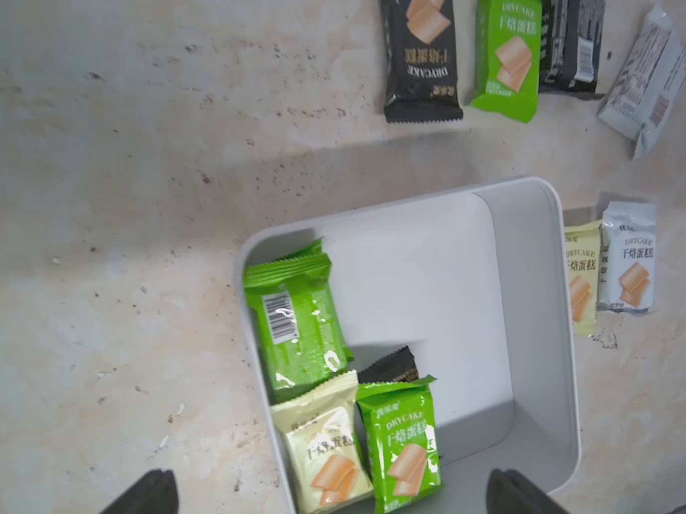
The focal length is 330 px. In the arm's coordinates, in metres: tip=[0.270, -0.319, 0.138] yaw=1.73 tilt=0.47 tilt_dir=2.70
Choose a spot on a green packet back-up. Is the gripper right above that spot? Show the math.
Green packet back-up: at (298, 332)
Where the gripper would land: (270, 366)
Offset right in the image ≈ 0.016 m
Offset up in the image ≈ 0.016 m
Image right, in the arm's axes = (cos(yaw), sin(yaw)) = (cos(1.73), sin(1.73)) = (-0.159, 0.987)
Image up, in the arm's axes = (-sin(yaw), cos(yaw)) = (-0.987, -0.159)
Move = offset right × image right + offset up × image up = 0.016 × (-0.159, 0.987) + 0.016 × (-0.987, -0.159) = (-0.018, 0.013) m
Target = tip + move = (0.270, -0.319) + (-0.018, 0.013) = (0.252, -0.306) m
Distance to move = √((-0.018)² + 0.013²) = 0.022 m
Lined up (within 0.02 m)? 0.022 ≥ 0.02, so no
